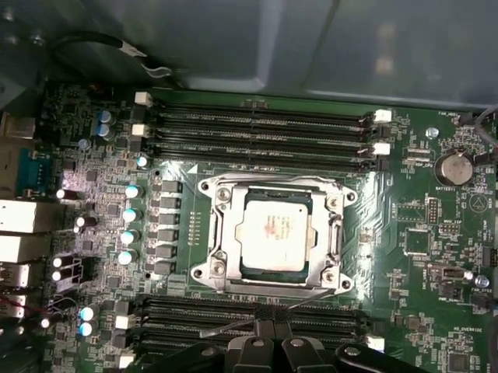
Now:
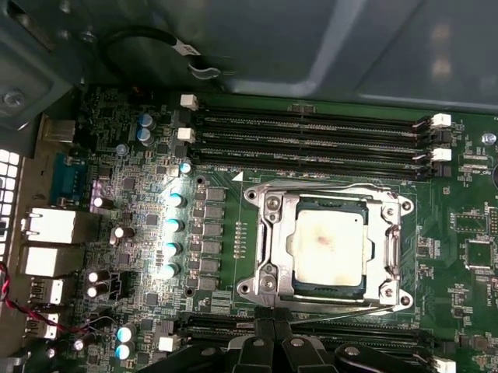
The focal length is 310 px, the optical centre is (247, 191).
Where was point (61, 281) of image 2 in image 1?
[27, 266]
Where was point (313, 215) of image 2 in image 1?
[260, 205]
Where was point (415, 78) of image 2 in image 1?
[353, 76]
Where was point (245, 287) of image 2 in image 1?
[199, 271]
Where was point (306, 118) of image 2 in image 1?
[257, 113]
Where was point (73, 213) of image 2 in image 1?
[34, 204]
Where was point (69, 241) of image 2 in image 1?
[31, 230]
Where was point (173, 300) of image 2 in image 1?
[132, 283]
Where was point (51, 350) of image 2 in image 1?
[21, 328]
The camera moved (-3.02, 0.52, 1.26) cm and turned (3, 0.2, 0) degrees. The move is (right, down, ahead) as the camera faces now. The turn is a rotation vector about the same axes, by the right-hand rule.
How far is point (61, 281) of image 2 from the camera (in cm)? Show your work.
In image 1: (27, 266)
Lens distortion: small
Corrected for the turn = (27, 266) rotated by (-3, -0.2, 0) degrees = (22, 284)
Parallax in x = 22 - 61 = -39 px
Pixels from centre = 22 - 247 = -225 px
Depth = (focal length * move right - pixels from centre * move ahead) / parallax = (310 * (-3.02) - (-225) * 1.26) / (-39) = (-936.2 - (-283.5)) / (-39) = -652.7 / (-39) = 16.7 cm
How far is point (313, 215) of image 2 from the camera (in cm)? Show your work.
In image 1: (260, 205)
Lens distortion: small
Corrected for the turn = (260, 205) rotated by (-3, -0.2, 0) degrees = (259, 221)
Parallax in x = 259 - 313 = -54 px
Pixels from centre = 259 - 247 = 12 px
Depth = (focal length * move right - pixels from centre * move ahead) / parallax = (310 * (-3.02) - 12 * 1.26) / (-54) = (-936.2 - 15.12) / (-54) = -951.32 / (-54) = 17.6 cm
